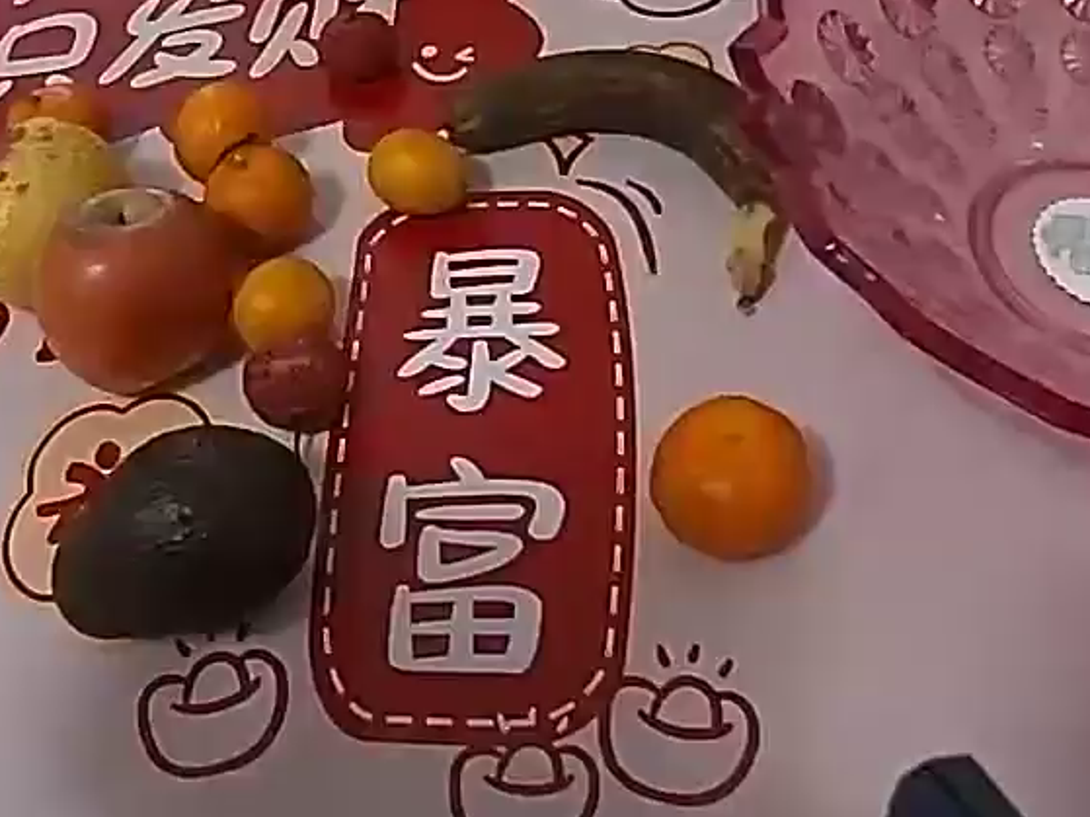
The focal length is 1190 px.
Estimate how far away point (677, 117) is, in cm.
41.3
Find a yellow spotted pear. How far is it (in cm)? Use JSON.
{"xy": [16, 201], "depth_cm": 40.2}
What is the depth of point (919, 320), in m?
0.284
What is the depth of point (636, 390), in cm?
37.3
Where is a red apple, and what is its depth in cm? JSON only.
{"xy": [139, 289], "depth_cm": 37.4}
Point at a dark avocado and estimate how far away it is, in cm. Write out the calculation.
Location: (182, 533)
Endpoints: (58, 528), (313, 535)
Apparent size = sqrt((313 - 58)^2 + (535 - 528)^2) = 255 px
True size: about 7.5 cm
Depth = focal length * true size / apparent size = 1190 * 7.5 / 255 = 35.0 cm
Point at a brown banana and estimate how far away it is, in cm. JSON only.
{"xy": [636, 119], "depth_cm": 42.9}
